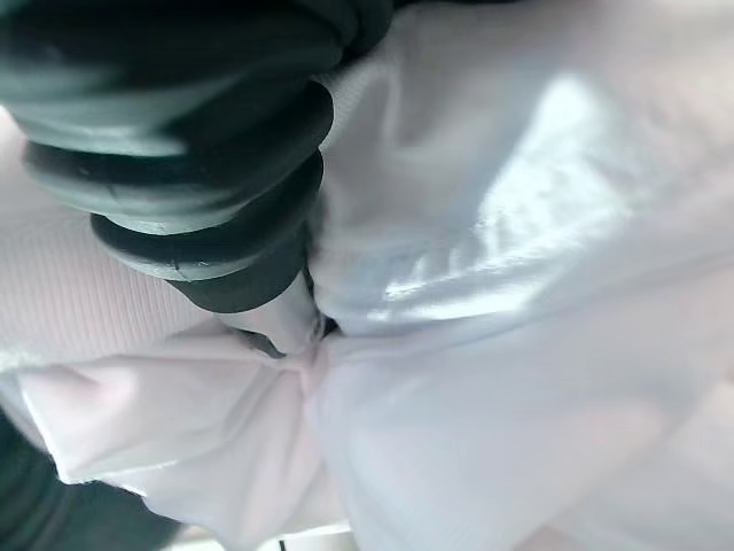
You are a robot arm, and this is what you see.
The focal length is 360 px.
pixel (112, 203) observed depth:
6.3 centimetres
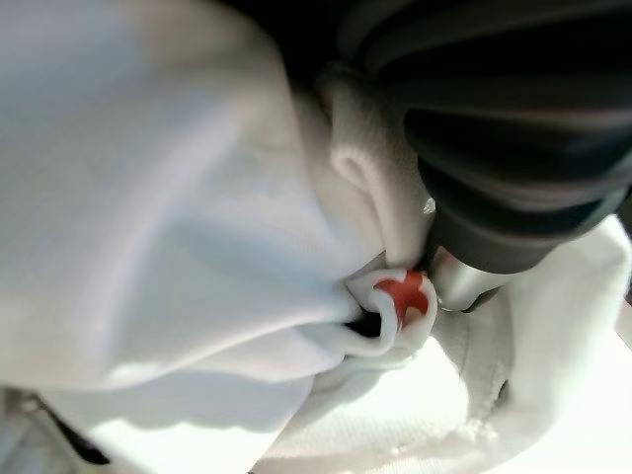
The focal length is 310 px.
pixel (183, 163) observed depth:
7.7 centimetres
